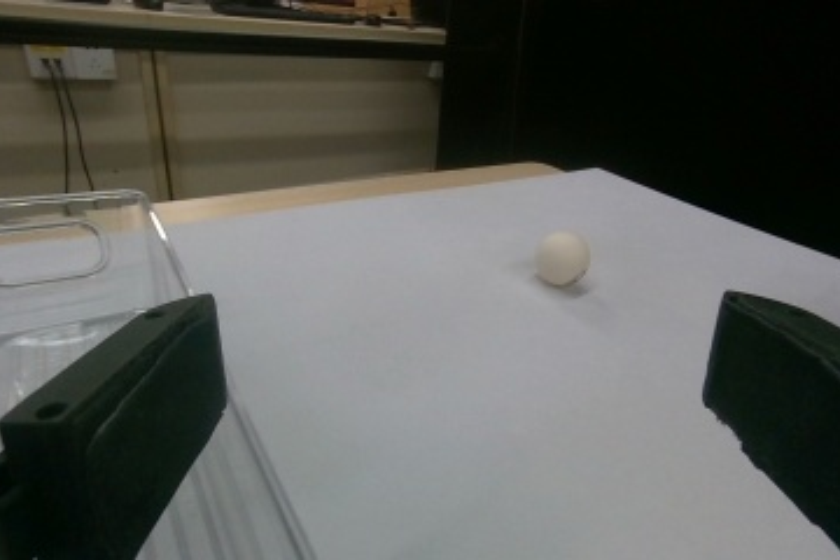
### What's the actual width across the ball at pixel (563, 255)?
(A) 1 centimetre
(B) 4 centimetres
(C) 7 centimetres
(D) 2 centimetres
B

### Nearer to camera: the bin at pixel (24, 290), or the ball at pixel (563, 255)?
(A) the ball
(B) the bin
B

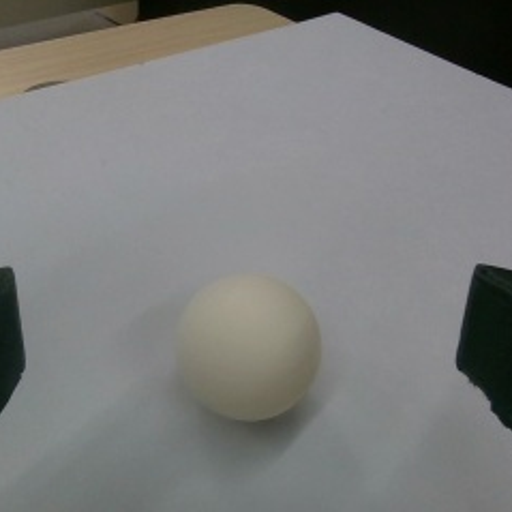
### What's the actual width across the small white ball at pixel (249, 345)?
(A) 7 centimetres
(B) 4 centimetres
(C) 10 centimetres
(D) 5 centimetres
B

### Nearer to camera: the white table sheet at pixel (339, 138), or the small white ball at pixel (249, 345)?
(A) the white table sheet
(B) the small white ball
B

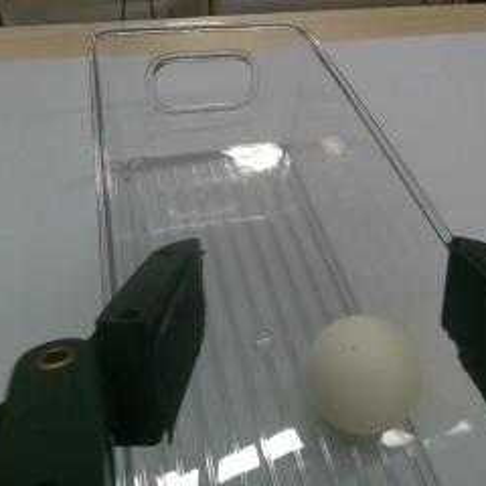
### What's the actual width across the white ball at pixel (363, 371)?
(A) 7 centimetres
(B) 2 centimetres
(C) 4 centimetres
(D) 1 centimetre
C

